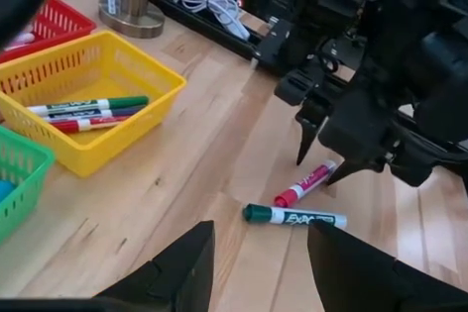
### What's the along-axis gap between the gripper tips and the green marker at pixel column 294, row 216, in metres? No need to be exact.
0.20

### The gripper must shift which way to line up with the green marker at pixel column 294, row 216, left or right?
right

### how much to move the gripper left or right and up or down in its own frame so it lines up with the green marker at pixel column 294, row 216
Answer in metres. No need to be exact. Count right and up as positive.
[0.05, -0.09]

